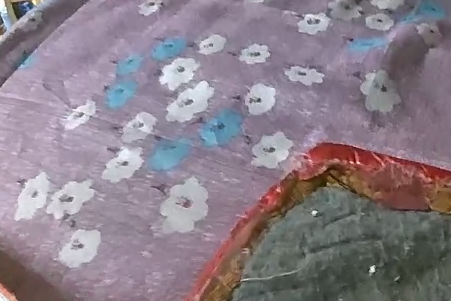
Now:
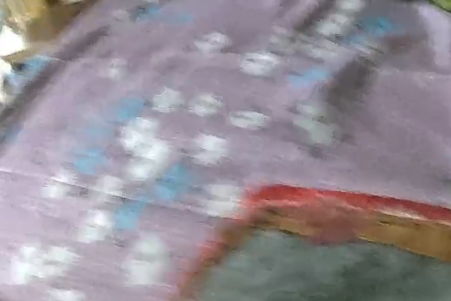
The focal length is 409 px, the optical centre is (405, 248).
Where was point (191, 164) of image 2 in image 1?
[242, 112]
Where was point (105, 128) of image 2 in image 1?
[141, 64]
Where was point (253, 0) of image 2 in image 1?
out of view
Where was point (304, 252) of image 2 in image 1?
[375, 215]
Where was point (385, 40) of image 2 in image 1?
[438, 23]
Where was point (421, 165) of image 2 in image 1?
out of view
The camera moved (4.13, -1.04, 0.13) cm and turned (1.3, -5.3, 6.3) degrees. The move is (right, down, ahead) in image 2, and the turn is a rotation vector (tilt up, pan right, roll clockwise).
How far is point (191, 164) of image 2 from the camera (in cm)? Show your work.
Match in image 1: (242, 112)
Lens distortion: too large to triangulate
Depth ~ 18.7 cm
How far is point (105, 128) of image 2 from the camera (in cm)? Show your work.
Match in image 1: (141, 64)
Lens distortion: too large to triangulate
Depth ~ 19.7 cm
